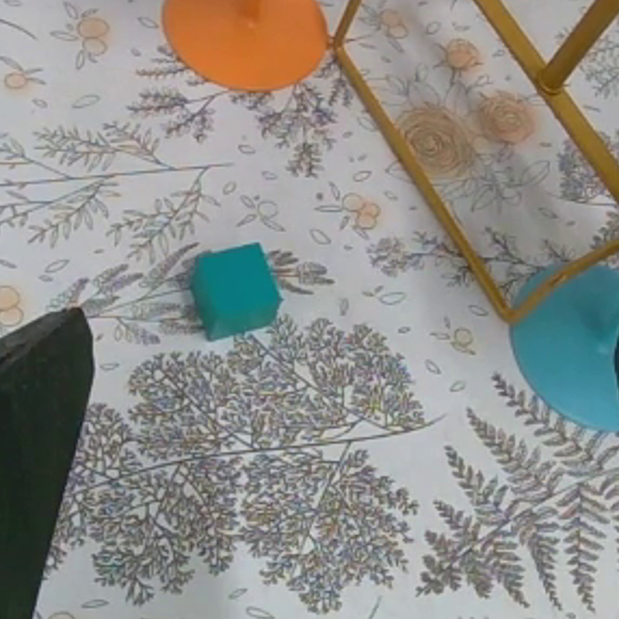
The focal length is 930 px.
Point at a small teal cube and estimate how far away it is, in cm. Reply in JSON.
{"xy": [232, 275], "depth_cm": 33.7}
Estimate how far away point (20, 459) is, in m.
0.120
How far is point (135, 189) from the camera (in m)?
0.372
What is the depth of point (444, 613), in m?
0.321
